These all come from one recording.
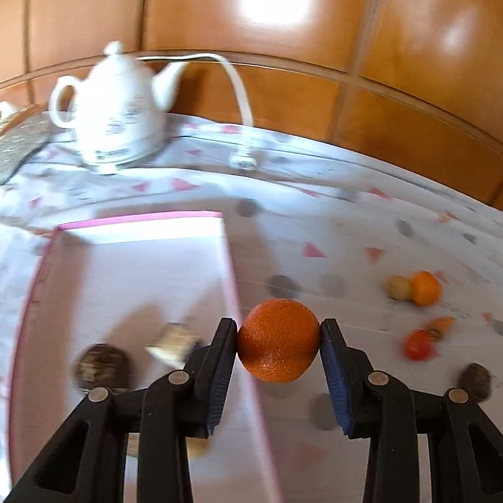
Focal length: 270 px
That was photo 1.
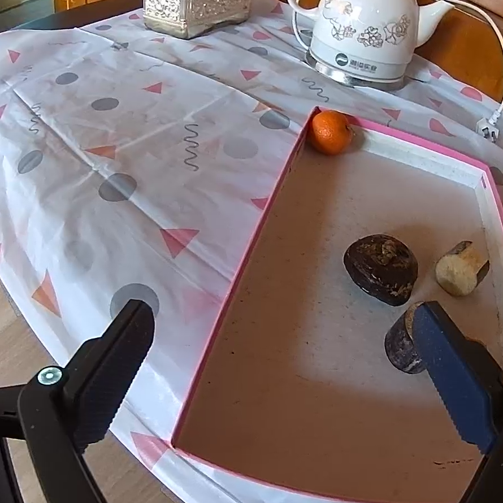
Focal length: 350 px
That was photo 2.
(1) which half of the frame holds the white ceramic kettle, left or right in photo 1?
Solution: left
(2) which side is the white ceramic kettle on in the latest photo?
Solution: right
